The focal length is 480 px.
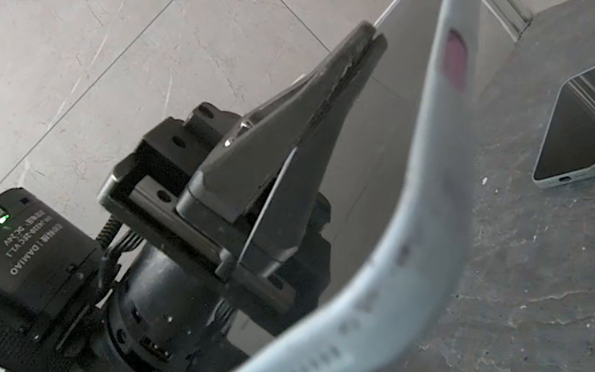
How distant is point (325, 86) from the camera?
0.159 m

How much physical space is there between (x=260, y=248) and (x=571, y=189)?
1.228 ft

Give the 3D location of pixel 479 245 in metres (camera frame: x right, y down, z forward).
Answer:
(0.186, 0.055, 0.486)

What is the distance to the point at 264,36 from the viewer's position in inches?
28.08

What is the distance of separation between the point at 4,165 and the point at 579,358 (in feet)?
2.197

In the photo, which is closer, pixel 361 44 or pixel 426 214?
pixel 426 214

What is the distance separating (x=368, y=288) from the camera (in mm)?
52

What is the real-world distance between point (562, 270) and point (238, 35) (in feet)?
1.714

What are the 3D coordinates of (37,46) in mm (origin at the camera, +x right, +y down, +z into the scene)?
(-348, -179, 639)

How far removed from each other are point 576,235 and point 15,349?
39.4cm

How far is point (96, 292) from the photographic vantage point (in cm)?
22.4

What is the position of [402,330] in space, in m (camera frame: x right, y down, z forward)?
(0.012, 0.015, 0.054)

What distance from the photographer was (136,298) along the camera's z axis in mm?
195

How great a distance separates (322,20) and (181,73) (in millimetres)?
232

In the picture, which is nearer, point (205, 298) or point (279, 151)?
point (279, 151)

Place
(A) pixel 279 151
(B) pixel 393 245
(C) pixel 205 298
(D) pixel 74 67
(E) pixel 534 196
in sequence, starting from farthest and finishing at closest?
(D) pixel 74 67, (E) pixel 534 196, (C) pixel 205 298, (A) pixel 279 151, (B) pixel 393 245

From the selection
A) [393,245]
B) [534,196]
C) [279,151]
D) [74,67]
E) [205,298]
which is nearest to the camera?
[393,245]

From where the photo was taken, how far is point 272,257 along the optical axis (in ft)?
0.540

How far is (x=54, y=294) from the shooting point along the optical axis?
0.207 m

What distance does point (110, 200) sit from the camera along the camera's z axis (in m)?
0.168

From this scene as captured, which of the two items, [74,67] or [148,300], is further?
[74,67]

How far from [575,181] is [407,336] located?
0.449m

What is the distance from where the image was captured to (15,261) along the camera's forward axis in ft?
0.676
